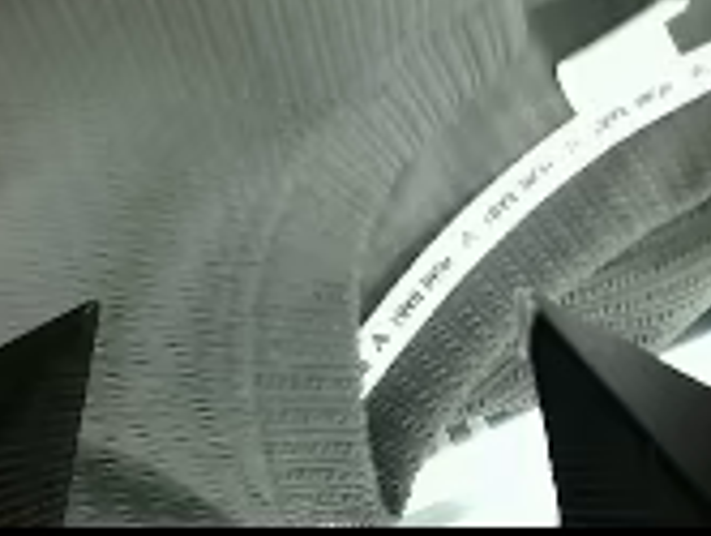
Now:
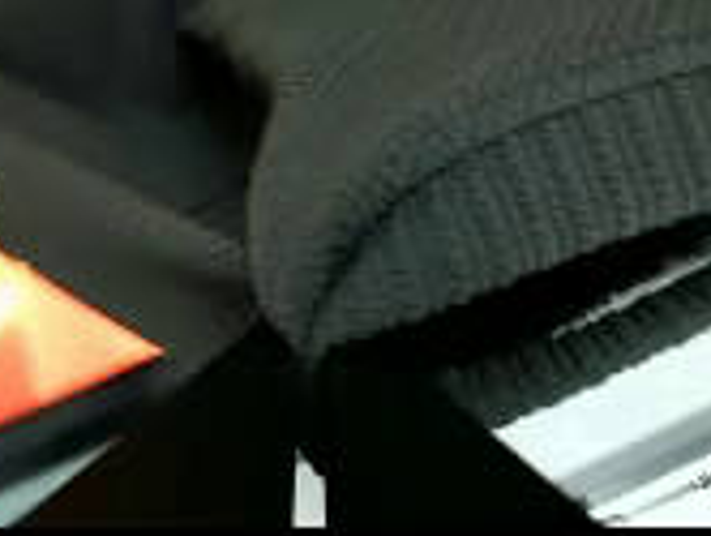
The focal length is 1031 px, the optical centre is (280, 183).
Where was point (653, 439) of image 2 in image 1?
out of view
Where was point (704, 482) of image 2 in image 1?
out of view
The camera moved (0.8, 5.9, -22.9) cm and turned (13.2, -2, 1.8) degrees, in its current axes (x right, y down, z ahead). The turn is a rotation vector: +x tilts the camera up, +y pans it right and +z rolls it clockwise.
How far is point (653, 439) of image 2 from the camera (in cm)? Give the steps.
In image 1: out of view, so can't triangulate
Depth ≈ 46.2 cm
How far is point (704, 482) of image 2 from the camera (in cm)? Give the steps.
In image 1: out of view, so can't triangulate
Depth ≈ 46.0 cm
